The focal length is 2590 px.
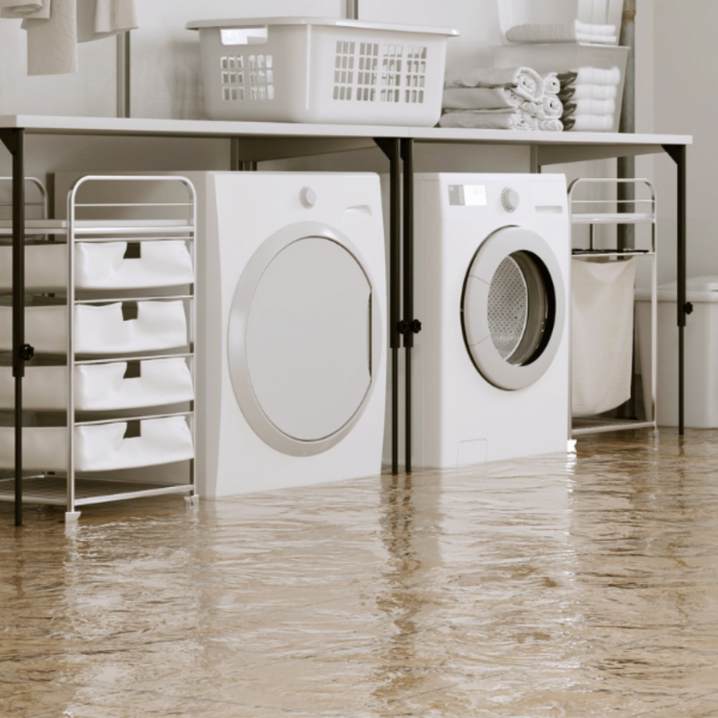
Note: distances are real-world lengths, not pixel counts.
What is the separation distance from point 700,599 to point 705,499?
192 centimetres

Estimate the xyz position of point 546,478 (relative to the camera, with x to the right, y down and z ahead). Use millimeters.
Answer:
(525, 335, 7244)

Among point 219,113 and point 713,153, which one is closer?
point 219,113

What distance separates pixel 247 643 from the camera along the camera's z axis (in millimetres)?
4220

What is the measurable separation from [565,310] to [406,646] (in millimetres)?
4118

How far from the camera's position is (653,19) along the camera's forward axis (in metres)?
10.7

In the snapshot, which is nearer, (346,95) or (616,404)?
(346,95)

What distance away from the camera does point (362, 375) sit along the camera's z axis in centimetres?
723

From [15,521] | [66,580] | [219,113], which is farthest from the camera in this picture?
[219,113]

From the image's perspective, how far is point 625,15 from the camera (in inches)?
405

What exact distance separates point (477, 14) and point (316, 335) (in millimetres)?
2850

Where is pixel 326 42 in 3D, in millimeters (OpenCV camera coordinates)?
(-89, -862, 7044)

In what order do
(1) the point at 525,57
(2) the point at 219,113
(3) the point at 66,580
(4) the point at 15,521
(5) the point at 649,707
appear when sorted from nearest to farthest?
(5) the point at 649,707 → (3) the point at 66,580 → (4) the point at 15,521 → (2) the point at 219,113 → (1) the point at 525,57

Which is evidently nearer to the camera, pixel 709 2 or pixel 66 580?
pixel 66 580

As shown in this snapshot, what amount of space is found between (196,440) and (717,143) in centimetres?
425

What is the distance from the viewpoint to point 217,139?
8005 millimetres

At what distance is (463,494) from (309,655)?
2717 millimetres

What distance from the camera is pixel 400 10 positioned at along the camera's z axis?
9.08 metres

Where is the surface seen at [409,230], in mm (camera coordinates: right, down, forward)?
(143, -368, 7398)

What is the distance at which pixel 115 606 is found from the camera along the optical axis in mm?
4649

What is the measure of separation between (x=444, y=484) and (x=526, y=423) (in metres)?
0.98

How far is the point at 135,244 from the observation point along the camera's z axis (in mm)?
7052

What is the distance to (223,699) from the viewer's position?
145 inches
